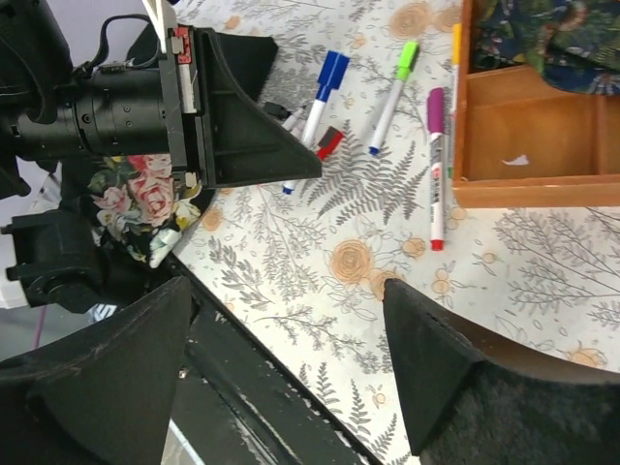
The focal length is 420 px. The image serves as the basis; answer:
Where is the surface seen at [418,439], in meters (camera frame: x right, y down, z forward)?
(0.028, 0.054, 0.110)

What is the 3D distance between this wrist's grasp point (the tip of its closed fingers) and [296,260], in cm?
25.7

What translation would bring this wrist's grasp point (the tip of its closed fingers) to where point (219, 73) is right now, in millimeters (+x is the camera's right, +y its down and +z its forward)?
(-49, -120, 116)

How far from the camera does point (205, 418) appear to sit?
0.41 metres

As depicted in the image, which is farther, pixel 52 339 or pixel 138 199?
pixel 52 339

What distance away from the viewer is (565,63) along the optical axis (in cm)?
27.8

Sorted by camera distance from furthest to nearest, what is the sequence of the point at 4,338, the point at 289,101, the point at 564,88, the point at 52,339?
the point at 4,338 > the point at 52,339 > the point at 289,101 > the point at 564,88

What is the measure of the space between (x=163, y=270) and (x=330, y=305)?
0.705 ft

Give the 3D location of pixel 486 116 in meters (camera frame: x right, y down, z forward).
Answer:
(0.143, -0.094, 0.349)

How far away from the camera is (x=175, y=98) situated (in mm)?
250

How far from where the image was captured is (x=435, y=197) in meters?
0.35

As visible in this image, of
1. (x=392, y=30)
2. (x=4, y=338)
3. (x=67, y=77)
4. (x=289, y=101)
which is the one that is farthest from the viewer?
(x=4, y=338)

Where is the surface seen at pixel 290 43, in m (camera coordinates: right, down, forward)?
(-0.023, -0.212, 0.472)

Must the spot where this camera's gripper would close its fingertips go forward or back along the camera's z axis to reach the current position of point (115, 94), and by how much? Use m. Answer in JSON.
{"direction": "forward", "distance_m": 0.107}

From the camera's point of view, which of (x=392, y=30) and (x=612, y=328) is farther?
(x=392, y=30)

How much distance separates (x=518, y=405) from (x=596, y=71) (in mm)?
289

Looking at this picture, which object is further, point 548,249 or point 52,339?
point 52,339

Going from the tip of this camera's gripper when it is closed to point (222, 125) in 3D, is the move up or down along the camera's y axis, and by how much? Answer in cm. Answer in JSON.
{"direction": "up", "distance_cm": 9.1}

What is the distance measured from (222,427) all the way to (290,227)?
0.670ft

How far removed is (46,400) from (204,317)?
393 millimetres

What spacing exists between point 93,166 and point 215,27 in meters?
0.24

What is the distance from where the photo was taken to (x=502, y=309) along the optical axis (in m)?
0.32

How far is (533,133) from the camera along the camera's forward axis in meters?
0.33

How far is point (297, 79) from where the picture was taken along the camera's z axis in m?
0.46

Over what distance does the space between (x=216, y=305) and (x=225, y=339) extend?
0.04 meters

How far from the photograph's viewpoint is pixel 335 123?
420mm

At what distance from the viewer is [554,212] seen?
31.5 centimetres
